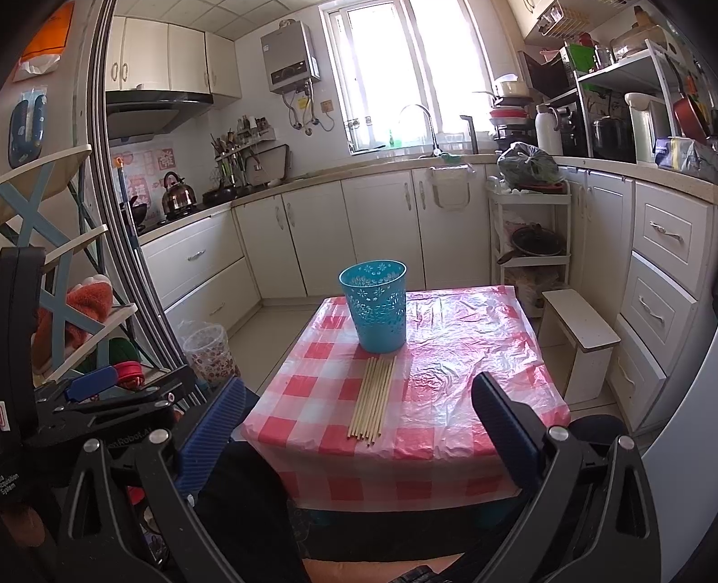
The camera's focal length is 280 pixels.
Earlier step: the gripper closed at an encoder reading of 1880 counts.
(1) From where the camera stands, is the point at (319, 91) or the plastic tablecloth at (454, 359) closer?
Solution: The plastic tablecloth at (454, 359).
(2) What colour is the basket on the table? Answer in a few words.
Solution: Blue, close to turquoise.
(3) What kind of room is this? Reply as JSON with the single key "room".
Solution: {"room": "kitchen"}
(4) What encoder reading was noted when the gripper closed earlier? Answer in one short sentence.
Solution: The gripper closed at an encoder reading of 1880 counts.
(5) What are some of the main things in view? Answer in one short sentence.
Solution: There is a basket, a bundle of thin sticks, a covered table, a stool, a kettle and kitchen cabinets.
(6) how far away is the point at (451, 494) from the plastic tablecloth at (454, 359)
Solution: Approx. 0.8 ft.
(7) Give me the range from the camera to the point at (534, 305).
Solution: Approx. 3.6 ft.
(8) What depth does the camera see the point at (333, 181) at?
Solution: Approx. 4.6 ft.
